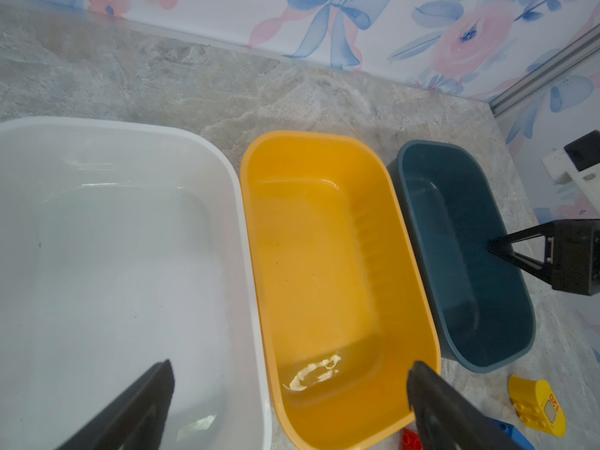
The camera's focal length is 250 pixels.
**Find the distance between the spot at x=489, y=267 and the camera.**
34.0 centimetres

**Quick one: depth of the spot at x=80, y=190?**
20.2 centimetres

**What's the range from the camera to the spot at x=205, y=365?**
20.6 centimetres

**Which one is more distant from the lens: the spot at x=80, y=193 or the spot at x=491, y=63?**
the spot at x=491, y=63

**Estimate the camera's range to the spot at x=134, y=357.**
18.7 centimetres

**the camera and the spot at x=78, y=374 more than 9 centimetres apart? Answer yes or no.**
yes

